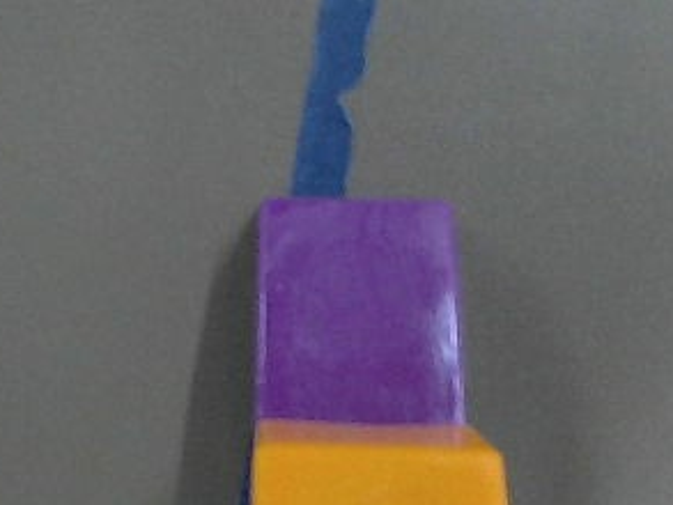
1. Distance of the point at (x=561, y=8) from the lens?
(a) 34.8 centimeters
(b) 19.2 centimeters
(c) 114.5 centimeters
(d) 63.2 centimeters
b
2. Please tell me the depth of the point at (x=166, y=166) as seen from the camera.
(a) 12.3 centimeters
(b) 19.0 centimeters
b
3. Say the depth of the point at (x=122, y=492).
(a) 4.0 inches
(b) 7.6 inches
b
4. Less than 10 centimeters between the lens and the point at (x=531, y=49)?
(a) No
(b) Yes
a
